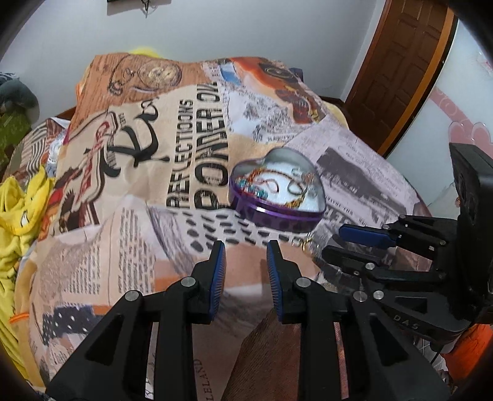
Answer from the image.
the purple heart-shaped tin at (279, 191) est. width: 9.8 centimeters.
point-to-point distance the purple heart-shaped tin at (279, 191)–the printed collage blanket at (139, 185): 14.0 centimeters.
